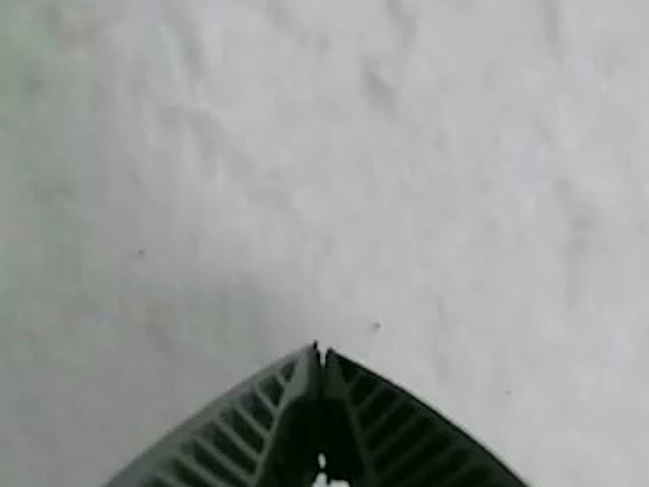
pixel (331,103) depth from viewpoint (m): 0.141
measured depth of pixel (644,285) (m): 0.132
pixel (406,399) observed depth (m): 0.112
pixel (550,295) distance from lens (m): 0.135
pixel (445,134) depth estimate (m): 0.137
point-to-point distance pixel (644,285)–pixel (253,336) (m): 0.067
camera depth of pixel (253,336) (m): 0.145
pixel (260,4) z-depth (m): 0.143
